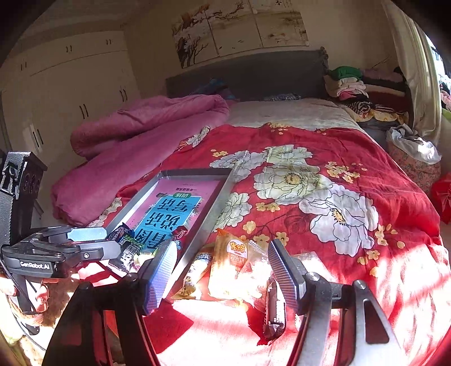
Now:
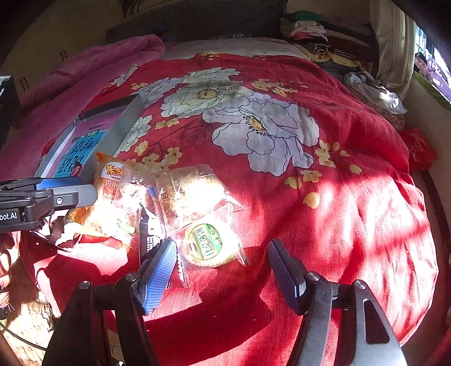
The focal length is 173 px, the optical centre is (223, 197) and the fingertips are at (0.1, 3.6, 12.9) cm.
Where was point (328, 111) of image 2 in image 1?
[385, 200]
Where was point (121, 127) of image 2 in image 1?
[221, 200]
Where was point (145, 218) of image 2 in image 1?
[274, 288]
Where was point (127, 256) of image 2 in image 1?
[246, 314]
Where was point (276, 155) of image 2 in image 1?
[351, 240]
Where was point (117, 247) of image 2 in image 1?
[234, 306]
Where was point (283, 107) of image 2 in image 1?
[356, 200]
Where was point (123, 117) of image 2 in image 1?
[223, 191]
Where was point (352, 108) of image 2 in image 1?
[400, 191]
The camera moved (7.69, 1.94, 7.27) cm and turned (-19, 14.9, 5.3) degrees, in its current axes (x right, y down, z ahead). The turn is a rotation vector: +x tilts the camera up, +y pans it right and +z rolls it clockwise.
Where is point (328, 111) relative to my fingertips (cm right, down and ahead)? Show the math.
Same point in image 1: (385, 200)
Lens distortion: too large to triangulate
Depth by eye ≈ 17.8 cm
Right of the camera ≈ 13.9 cm
Down from the camera ≈ -11.4 cm
Offset = (right, down, depth) - fingertips = (13.9, -11.4, 17.8) - (0.1, 3.6, 12.9) = (13.8, -15.0, 4.9) cm
Between the fingers? no
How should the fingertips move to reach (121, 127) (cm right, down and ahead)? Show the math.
Same point in image 1: (221, 200)
Lens distortion: too large to triangulate
Depth by eye ≈ 23.4 cm
Right of the camera ≈ -16.9 cm
Down from the camera ≈ -11.5 cm
Offset = (right, down, depth) - fingertips = (-16.9, -11.5, 23.4) - (0.1, 3.6, 12.9) = (-17.0, -15.1, 10.5) cm
Between the fingers? no
